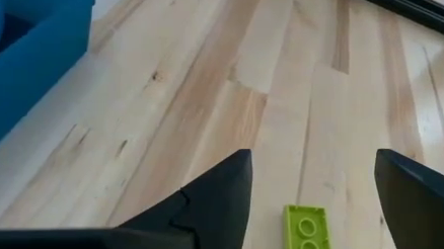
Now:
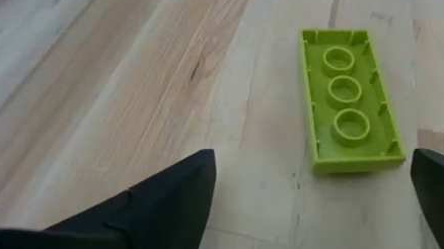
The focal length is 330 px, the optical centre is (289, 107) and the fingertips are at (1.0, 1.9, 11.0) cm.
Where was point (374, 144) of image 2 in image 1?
out of view
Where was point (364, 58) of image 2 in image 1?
[321, 226]
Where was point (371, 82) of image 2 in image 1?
[323, 244]
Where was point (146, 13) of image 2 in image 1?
[182, 171]
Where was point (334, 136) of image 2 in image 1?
out of view
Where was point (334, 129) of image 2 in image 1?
out of view
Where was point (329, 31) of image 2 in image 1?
[304, 207]
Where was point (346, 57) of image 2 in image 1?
[311, 226]
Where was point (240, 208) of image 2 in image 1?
out of view
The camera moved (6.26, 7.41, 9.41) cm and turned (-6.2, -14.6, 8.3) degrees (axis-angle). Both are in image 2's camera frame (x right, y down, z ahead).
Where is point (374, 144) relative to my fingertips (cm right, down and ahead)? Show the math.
In image 1: out of view, so can't triangulate
Depth by eye ≈ 12.0 cm
Right of the camera = (x - centre x) · depth / focal length = (374 - 289) · 12.0 / 330 = 3.1 cm
Down from the camera = (y - centre y) · depth / focal length = (144 - 107) · 12.0 / 330 = 1.3 cm
Offset = (right, down, depth) - fingertips = (3.1, 1.3, 12.0) - (1.0, 1.9, 11.0) = (2.1, -0.6, 1.0) cm
Between the fingers? maybe
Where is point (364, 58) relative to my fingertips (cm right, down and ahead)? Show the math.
In image 1: (321, 226)
Lens distortion: small
Without the rotation = (321, 226) rotated by (6.2, 14.6, -8.3) degrees = (423, 181)
Parallax in y = 181 - 58 = 123 px
Pixels from centre = 181 - 107 = 74 px
Depth = (focal length · move down - pixels from centre · move ahead) / parallax = (330 · 7.41 - 74 · 9.41) / 123 = (2445.3 - 696.34) / 123 = 1748.96 / 123 = 14.2 cm
Right of the camera = (x - centre x) · depth / focal length = (364 - 289) · 14.2 / 330 = 3.2 cm
Down from the camera = (y - centre y) · depth / focal length = (58 - 107) · 14.2 / 330 = -2.1 cm
Offset = (right, down, depth) - fingertips = (3.2, -2.1, 14.2) - (1.0, 1.9, 11.0) = (2.2, -4.0, 3.2) cm
Between the fingers? no
